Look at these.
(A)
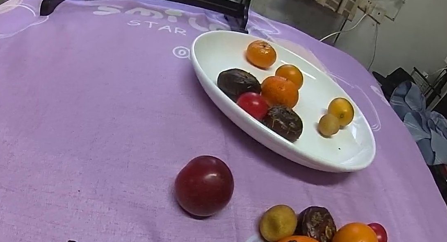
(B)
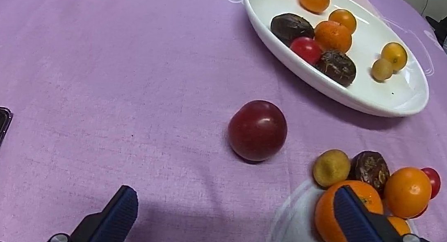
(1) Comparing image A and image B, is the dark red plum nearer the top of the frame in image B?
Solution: Yes
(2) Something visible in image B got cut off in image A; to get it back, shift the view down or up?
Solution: Down
